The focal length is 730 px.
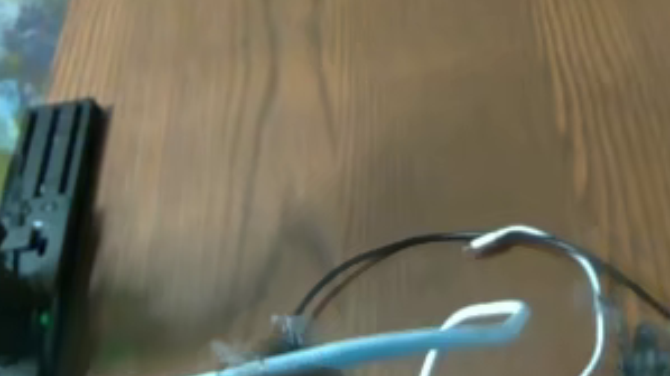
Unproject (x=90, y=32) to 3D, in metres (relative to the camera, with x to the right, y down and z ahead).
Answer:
(-0.235, -0.154, 0.740)

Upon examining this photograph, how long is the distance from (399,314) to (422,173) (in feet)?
0.38

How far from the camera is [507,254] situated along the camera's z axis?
1.714ft

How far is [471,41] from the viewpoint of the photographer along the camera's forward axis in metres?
0.63

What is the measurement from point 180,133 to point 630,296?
39.1 cm

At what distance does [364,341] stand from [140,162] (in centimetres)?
26.1

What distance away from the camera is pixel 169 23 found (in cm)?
72.3

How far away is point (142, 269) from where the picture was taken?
0.58 metres

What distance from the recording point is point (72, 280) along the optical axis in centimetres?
59.2

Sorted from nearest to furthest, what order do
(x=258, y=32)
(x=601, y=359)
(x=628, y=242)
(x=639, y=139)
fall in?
(x=601, y=359)
(x=628, y=242)
(x=639, y=139)
(x=258, y=32)

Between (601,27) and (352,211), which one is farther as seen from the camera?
(601,27)

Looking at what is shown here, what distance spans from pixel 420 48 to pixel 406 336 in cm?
26.8

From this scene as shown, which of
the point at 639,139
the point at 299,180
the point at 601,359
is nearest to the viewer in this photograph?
the point at 601,359

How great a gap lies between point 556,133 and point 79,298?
0.39 metres

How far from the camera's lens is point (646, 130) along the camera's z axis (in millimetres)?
547

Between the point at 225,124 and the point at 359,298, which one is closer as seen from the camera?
the point at 359,298

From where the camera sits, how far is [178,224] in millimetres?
600

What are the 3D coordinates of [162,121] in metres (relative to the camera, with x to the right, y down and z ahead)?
(-0.147, -0.059, 0.658)

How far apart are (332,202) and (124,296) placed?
0.17 meters

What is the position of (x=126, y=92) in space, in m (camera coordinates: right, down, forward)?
(-0.185, -0.088, 0.686)

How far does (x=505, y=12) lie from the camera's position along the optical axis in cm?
64.1

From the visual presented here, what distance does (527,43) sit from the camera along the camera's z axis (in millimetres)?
617

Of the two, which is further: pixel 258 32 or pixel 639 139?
pixel 258 32
